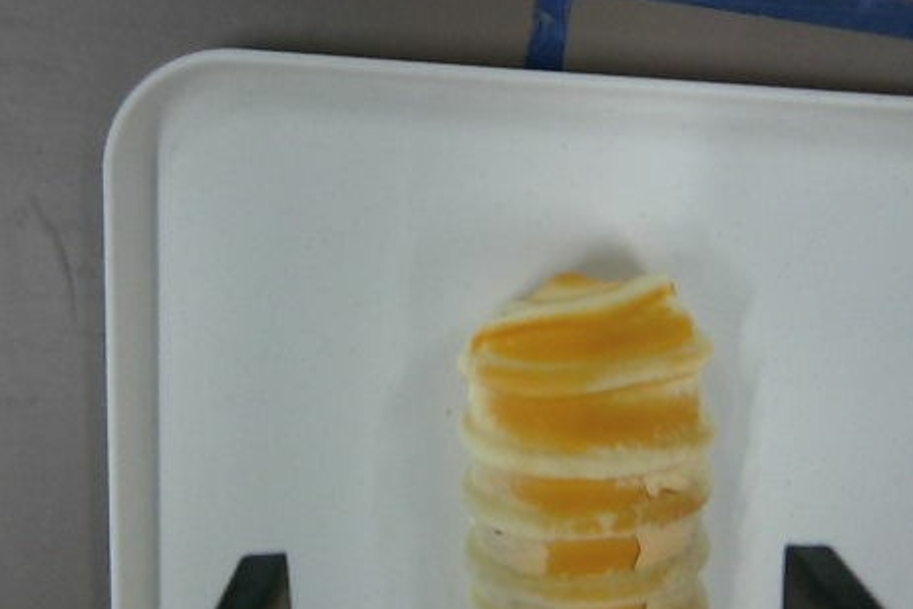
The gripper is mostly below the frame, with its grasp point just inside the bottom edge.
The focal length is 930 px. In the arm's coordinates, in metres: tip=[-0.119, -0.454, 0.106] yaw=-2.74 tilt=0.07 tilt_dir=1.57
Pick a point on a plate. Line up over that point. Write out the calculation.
Plate: at (321, 217)
Where the gripper would land: (519, 428)
Gap right in the picture ≈ -0.053 m
Gap up in the picture ≈ 0.049 m
Picture right, in the arm's axes = (cos(yaw), sin(yaw)) = (cos(-2.74), sin(-2.74)) = (-0.920, -0.391)
Picture up, in the arm's axes = (-sin(yaw), cos(yaw)) = (0.391, -0.920)
Move = gap right × picture right + gap up × picture up = -0.053 × (-0.920, -0.391) + 0.049 × (0.391, -0.920) = (0.068, -0.024) m
New position = tip + move = (-0.119, -0.454) + (0.068, -0.024) = (-0.051, -0.478) m
Distance to move = √(0.068² + (-0.024)²) = 0.072 m
Lined up before moving (within 0.02 m)? 0.072 ≥ 0.02, so no
